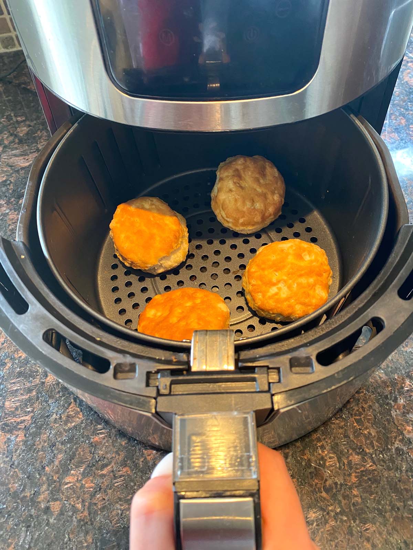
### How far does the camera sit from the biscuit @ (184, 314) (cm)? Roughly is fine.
34 cm.

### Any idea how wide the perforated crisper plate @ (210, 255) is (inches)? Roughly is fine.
It measures about 7 in.

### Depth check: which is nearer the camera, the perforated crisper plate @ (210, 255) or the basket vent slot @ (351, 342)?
The closer one is the basket vent slot.

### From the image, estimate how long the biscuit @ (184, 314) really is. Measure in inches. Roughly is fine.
My estimate is 2 in.

